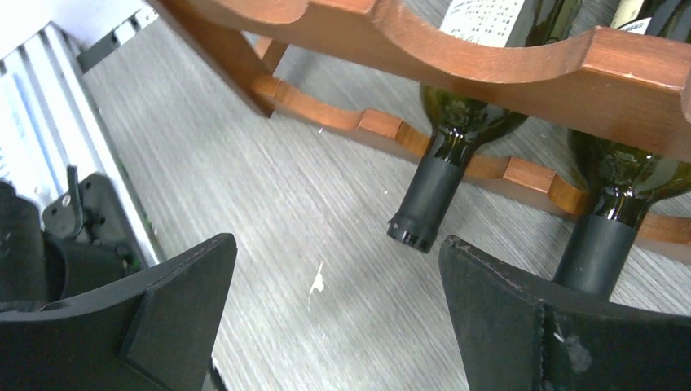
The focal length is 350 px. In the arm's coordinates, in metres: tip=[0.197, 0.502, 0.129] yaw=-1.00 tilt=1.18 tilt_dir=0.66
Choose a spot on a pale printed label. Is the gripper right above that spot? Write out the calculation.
Pale printed label: at (478, 22)
Going straight down, the gripper lands at: (369, 269)
Error right in the picture: about 0.076 m
Error up in the picture: about 0.125 m
Picture right, in the arm's axes = (cos(yaw), sin(yaw)) = (cos(-1.00), sin(-1.00)) = (0.540, -0.841)
Picture up, in the arm's axes = (-sin(yaw), cos(yaw)) = (0.841, 0.540)
Move = error right * picture right + error up * picture up = 0.076 * (0.540, -0.841) + 0.125 * (0.841, 0.540) = (0.146, 0.004) m
Target = tip + move = (0.197, 0.502) + (0.146, 0.004) = (0.343, 0.506) m
Distance to move = sqrt(0.146^2 + 0.004^2) = 0.146 m
Lined up (within 0.02 m)? 0.146 >= 0.02, so no
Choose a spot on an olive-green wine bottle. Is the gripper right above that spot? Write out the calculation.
Olive-green wine bottle: at (634, 177)
Going straight down, the gripper lands at: (369, 269)
Error right in the picture: about 0.147 m
Error up in the picture: about 0.038 m
Picture right, in the arm's axes = (cos(yaw), sin(yaw)) = (cos(-1.00), sin(-1.00)) = (0.540, -0.841)
Picture up, in the arm's axes = (-sin(yaw), cos(yaw)) = (0.841, 0.540)
Move = error right * picture right + error up * picture up = 0.147 * (0.540, -0.841) + 0.038 * (0.841, 0.540) = (0.111, -0.103) m
Target = tip + move = (0.197, 0.502) + (0.111, -0.103) = (0.308, 0.399) m
Distance to move = sqrt(0.111^2 + (-0.103)^2) = 0.151 m
Lined up (within 0.02 m)? 0.151 >= 0.02, so no
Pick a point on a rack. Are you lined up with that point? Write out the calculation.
Rack: at (600, 81)
Going straight down, the gripper lands at: (369, 269)
Error right in the picture: about 0.091 m
Error up in the picture: about 0.039 m
Picture right, in the arm's axes = (cos(yaw), sin(yaw)) = (cos(-1.00), sin(-1.00)) = (0.540, -0.841)
Picture up, in the arm's axes = (-sin(yaw), cos(yaw)) = (0.841, 0.540)
Move = error right * picture right + error up * picture up = 0.091 * (0.540, -0.841) + 0.039 * (0.841, 0.540) = (0.082, -0.055) m
Target = tip + move = (0.197, 0.502) + (0.082, -0.055) = (0.279, 0.447) m
Distance to move = sqrt(0.082^2 + (-0.055)^2) = 0.099 m
Lined up (within 0.02 m)? 0.099 >= 0.02, so no
